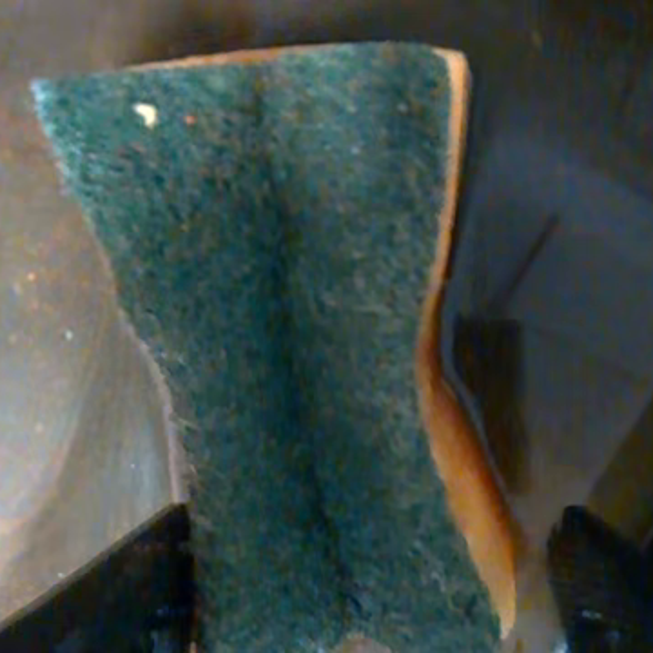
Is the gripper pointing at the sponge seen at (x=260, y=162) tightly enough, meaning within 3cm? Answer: no
